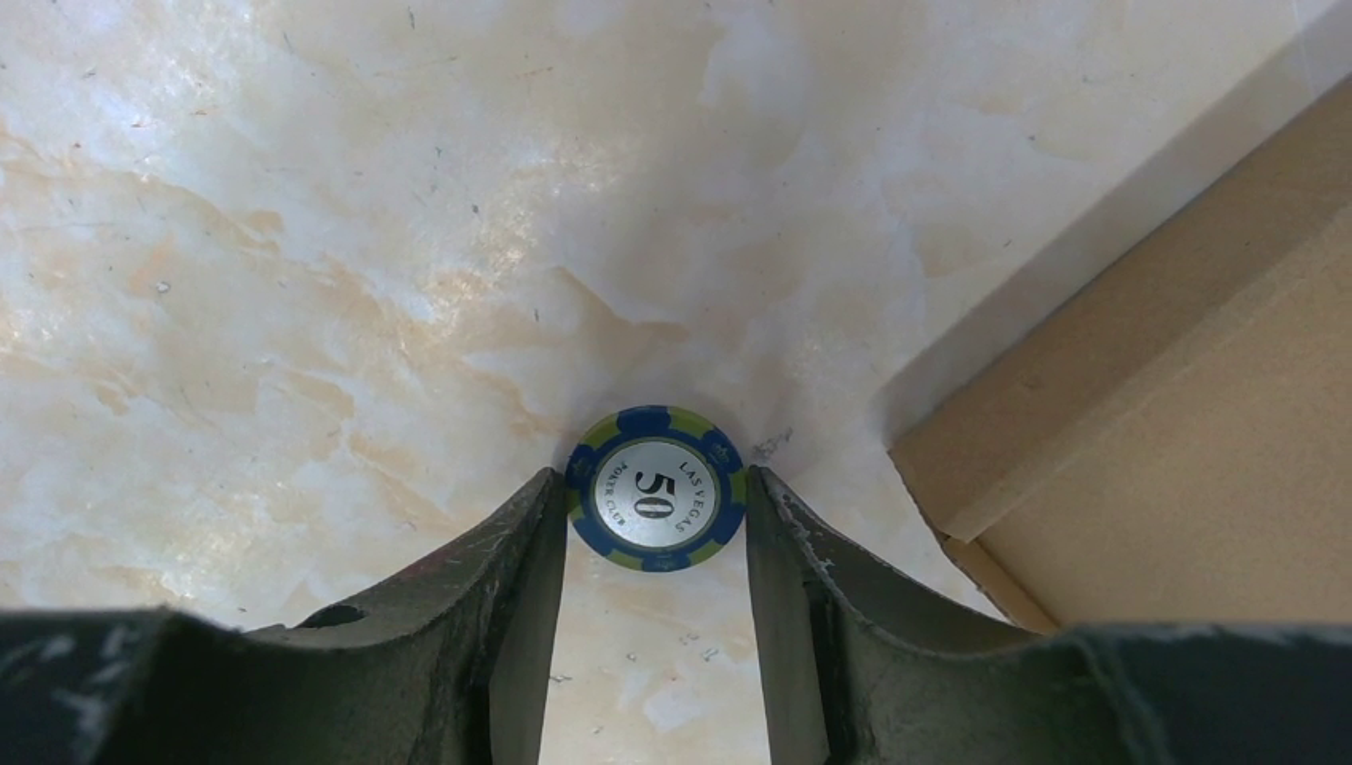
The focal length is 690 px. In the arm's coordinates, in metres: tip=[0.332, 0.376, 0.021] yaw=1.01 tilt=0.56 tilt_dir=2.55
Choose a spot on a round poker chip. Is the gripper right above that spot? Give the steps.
Round poker chip: pixel (654, 477)
Going straight down, the gripper lands at: (658, 481)
Gap right in the picture ≈ -0.001 m
Gap up in the picture ≈ 0.002 m
Picture right, in the arm's axes = (cos(yaw), sin(yaw)) = (cos(1.01), sin(1.01)) = (0.532, 0.847)
Picture up, in the arm's axes = (-sin(yaw), cos(yaw)) = (-0.847, 0.532)
Move = gap right × picture right + gap up × picture up = -0.001 × (0.532, 0.847) + 0.002 × (-0.847, 0.532) = (-0.002, 0.000) m
Goal = tip + move = (0.332, 0.376) + (-0.002, 0.000) = (0.330, 0.376) m
Length of the move = √((-0.002)² + 0.000²) = 0.002 m
Lined up (within 0.02 m)? 0.002 < 0.02, so yes
